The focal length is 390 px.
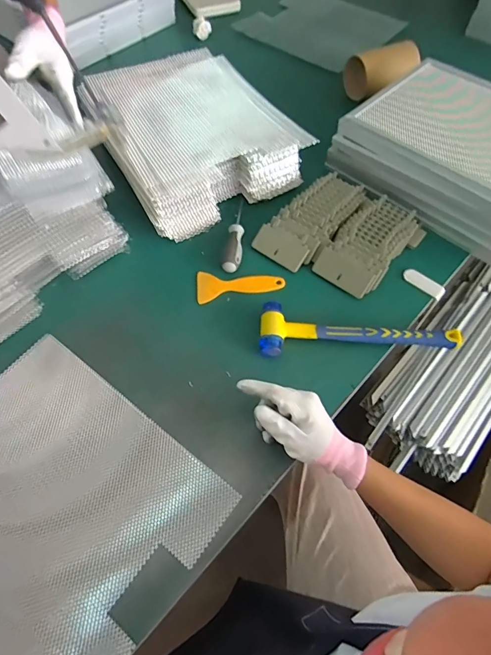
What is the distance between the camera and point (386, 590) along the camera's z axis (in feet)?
1.655

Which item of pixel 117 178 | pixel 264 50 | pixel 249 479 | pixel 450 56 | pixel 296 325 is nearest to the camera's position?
pixel 249 479

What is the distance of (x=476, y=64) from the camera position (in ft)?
3.542

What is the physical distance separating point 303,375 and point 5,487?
39.3cm

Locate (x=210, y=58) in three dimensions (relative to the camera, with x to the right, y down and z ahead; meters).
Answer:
(-0.069, -0.522, 0.756)

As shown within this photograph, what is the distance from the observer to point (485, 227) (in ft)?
1.865

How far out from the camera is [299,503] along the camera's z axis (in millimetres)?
600

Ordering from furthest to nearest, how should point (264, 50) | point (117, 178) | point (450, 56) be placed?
point (450, 56) > point (264, 50) > point (117, 178)

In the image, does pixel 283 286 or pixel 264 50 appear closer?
pixel 283 286

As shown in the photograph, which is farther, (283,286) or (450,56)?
(450,56)

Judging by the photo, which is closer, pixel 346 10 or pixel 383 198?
pixel 383 198

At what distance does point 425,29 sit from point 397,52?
0.721 metres

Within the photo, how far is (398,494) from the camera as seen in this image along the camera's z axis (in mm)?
415

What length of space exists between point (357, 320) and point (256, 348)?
15.2 cm

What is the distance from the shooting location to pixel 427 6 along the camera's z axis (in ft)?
4.126

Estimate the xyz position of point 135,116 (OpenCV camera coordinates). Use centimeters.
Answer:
(-18.9, -36.3, 67.0)

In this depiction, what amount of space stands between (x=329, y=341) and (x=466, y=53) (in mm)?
1090

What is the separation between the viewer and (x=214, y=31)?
0.963m

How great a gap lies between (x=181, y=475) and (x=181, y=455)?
0.074 feet

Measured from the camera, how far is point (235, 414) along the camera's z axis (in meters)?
0.482

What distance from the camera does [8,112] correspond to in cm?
25.6

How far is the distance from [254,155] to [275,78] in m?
0.432

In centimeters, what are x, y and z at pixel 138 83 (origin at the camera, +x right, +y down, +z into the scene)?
(-20.0, -45.4, 72.6)
